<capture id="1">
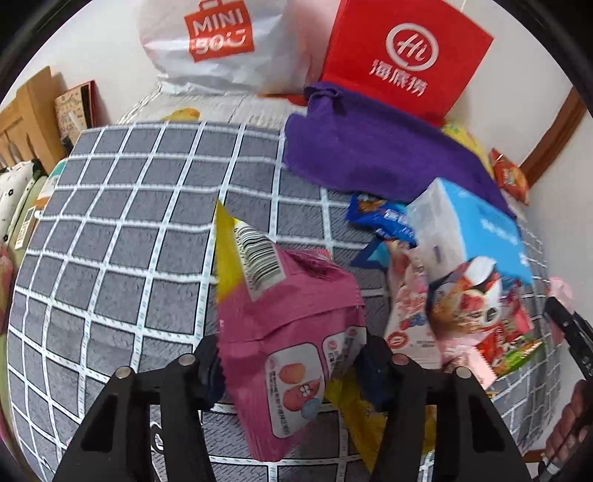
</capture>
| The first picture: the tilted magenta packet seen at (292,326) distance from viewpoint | 3.0 in. |
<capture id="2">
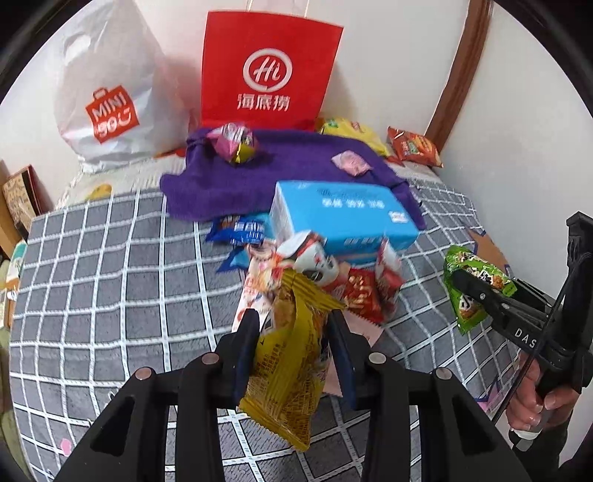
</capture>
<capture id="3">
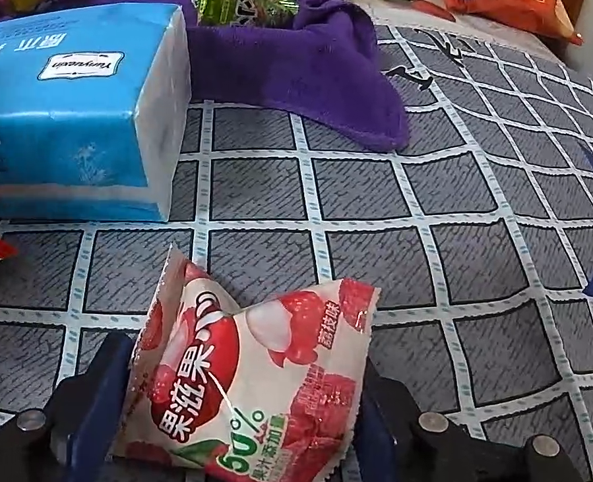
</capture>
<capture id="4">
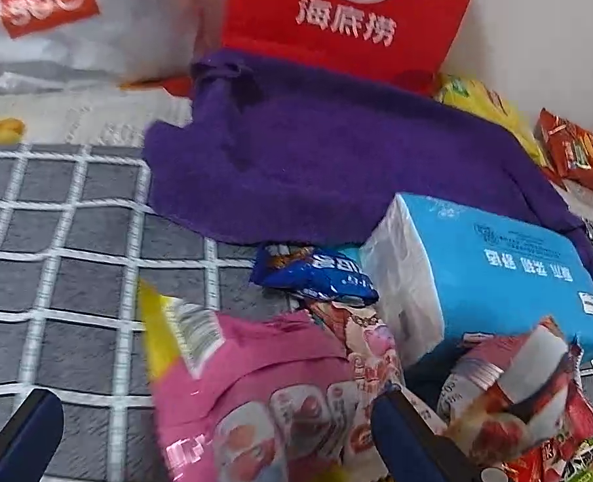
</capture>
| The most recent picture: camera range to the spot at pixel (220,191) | 8.1 in. |
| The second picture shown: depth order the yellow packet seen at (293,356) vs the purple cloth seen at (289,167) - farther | The purple cloth. |
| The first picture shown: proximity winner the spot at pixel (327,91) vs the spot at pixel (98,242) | The spot at pixel (98,242). |
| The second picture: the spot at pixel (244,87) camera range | 12.2 in. |
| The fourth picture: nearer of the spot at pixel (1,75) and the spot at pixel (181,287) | The spot at pixel (181,287). |
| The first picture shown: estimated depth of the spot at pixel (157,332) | 4.6 in. |
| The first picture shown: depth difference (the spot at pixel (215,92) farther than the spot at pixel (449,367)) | 5.2 in. |
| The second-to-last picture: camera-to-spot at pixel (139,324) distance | 4.7 in. |
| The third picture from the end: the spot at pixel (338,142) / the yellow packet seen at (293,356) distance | 17.4 in. |
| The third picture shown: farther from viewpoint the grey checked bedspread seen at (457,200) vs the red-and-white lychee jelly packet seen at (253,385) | The grey checked bedspread. |
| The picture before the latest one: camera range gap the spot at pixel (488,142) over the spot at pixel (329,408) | 4.3 in. |
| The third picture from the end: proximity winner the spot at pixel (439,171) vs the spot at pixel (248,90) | The spot at pixel (248,90). |
